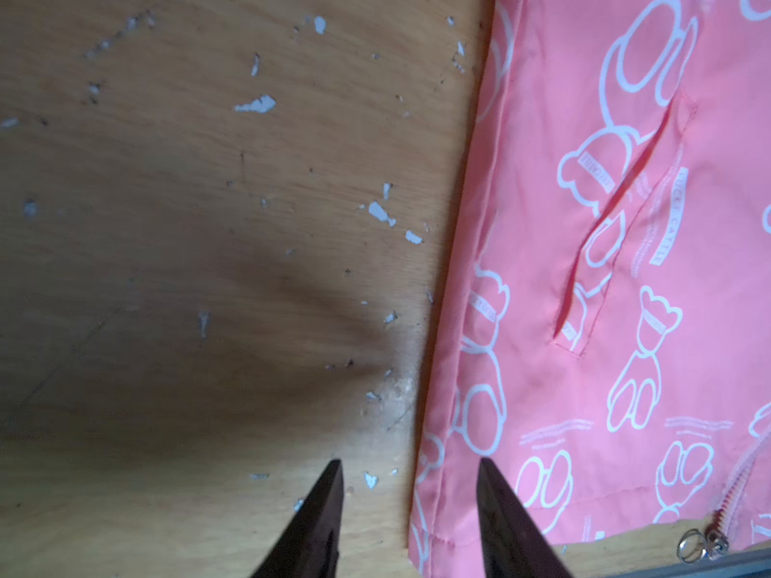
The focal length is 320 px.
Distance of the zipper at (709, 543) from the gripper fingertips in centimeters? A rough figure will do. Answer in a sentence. The zipper at (709, 543) is located 25 centimeters from the end effector's fingertips.
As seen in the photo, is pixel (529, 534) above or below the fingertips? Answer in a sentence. In the photo, pixel (529, 534) is below the fingertips.
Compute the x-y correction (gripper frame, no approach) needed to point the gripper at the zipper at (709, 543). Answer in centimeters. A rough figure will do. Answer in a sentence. The in-plane displacement from the gripper axis to the zipper at (709, 543) amounts to 20 centimeters to the right and 14 centimeters down.
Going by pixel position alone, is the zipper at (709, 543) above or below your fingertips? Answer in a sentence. The zipper at (709, 543) appears below the fingertips in the image.
